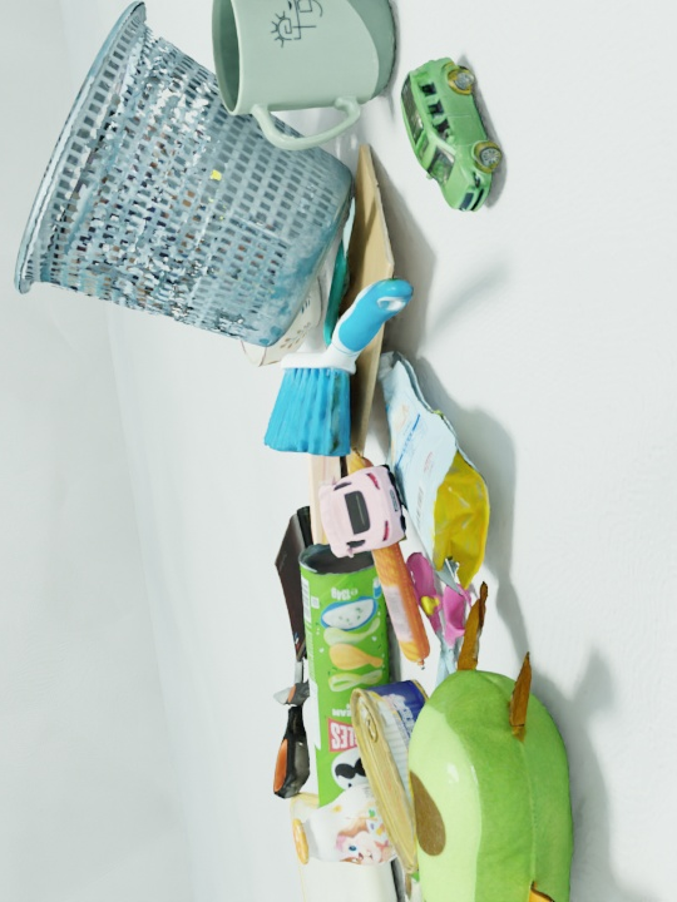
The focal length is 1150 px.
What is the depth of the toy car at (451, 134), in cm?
64.4
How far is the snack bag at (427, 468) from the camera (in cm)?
75.5
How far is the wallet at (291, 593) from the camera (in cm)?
116.7
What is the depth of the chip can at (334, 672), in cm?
95.3
